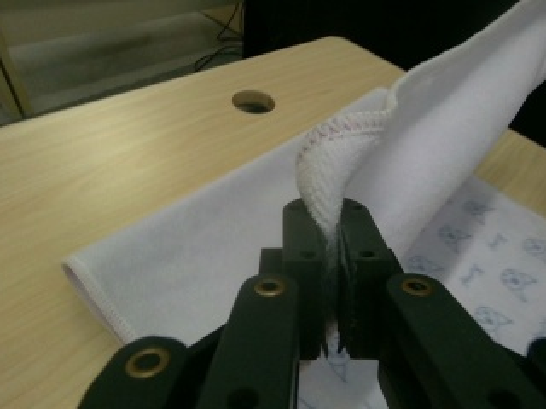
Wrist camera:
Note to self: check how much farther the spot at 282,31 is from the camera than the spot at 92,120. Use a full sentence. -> Depth-wise, the spot at 282,31 exceeds the spot at 92,120 by 924 mm.
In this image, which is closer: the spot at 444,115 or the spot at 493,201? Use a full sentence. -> In the comparison between the spot at 444,115 and the spot at 493,201, the closer to the camera is the spot at 444,115.
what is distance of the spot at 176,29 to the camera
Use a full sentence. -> The camera sees the spot at 176,29 at a depth of 1905 mm.
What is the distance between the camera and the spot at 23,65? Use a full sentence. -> The z-distance from the camera to the spot at 23,65 is 1486 mm.
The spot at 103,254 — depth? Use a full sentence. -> In this image, the depth of the spot at 103,254 is roughly 257 mm.
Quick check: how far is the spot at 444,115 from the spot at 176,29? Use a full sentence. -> The 3D distance between the spot at 444,115 and the spot at 176,29 comes to 2010 mm.
